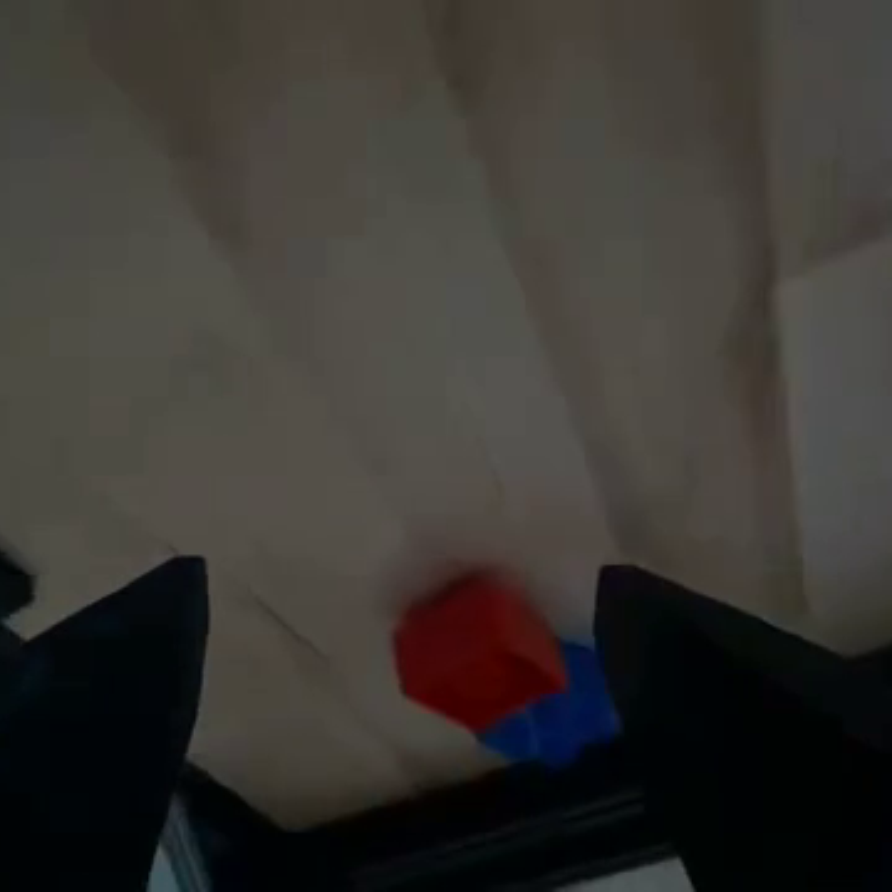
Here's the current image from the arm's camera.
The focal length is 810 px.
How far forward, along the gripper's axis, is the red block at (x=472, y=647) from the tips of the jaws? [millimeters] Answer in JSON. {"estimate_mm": 77}
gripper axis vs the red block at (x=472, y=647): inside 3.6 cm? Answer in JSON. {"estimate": false}
